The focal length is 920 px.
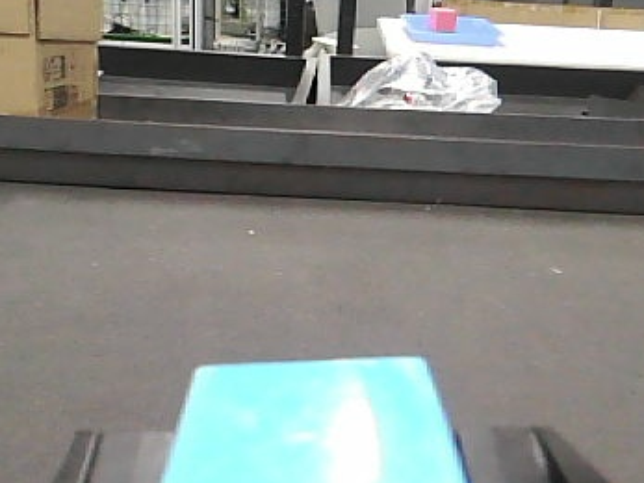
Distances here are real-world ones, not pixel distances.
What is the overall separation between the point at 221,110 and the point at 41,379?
2.386ft

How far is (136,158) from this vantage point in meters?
1.068

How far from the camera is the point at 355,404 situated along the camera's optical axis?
0.102 metres

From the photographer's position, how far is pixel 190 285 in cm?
81.7

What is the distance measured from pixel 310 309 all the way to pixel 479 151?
1.177 feet

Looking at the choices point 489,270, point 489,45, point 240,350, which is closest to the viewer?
point 240,350

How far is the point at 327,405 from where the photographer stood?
101 mm

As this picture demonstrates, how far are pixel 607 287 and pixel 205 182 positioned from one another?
46.8cm

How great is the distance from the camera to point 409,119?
1288 mm

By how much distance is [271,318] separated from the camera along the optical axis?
768mm

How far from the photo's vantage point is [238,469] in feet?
0.295

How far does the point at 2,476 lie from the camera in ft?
1.819

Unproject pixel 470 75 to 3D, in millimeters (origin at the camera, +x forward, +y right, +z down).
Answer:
(1780, 286, -321)

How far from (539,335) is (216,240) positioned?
0.336 meters

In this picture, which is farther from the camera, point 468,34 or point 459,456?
point 468,34

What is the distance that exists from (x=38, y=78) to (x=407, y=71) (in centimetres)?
88.3

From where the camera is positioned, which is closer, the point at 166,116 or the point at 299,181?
the point at 299,181

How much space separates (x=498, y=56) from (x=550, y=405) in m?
1.583

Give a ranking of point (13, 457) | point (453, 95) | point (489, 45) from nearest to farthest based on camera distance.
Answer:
point (13, 457), point (453, 95), point (489, 45)

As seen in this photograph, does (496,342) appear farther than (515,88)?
No

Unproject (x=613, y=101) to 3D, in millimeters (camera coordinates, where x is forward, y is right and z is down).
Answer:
(1930, 606, -292)

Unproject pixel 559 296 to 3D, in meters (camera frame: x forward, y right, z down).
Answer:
(0.834, 0.215, 0.050)

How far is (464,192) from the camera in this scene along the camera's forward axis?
3.484 feet
